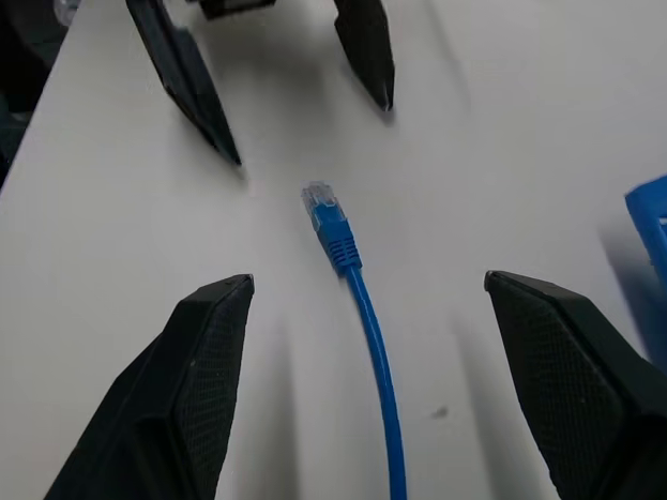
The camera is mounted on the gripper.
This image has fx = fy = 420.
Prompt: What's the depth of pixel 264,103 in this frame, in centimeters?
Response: 20.4 cm

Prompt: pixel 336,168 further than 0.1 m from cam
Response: yep

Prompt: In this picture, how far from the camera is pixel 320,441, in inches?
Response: 5.4 in

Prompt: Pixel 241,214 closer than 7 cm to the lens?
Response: nope

